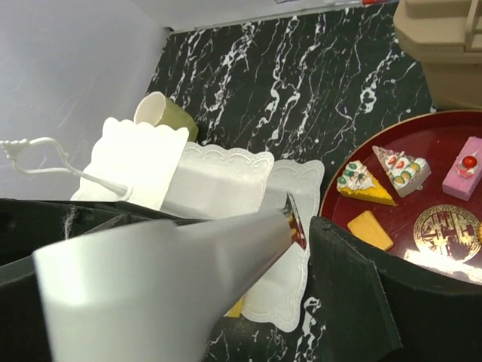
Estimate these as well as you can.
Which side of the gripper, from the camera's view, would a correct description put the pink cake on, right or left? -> right
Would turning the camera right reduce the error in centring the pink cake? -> yes
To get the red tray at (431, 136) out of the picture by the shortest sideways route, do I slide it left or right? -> right
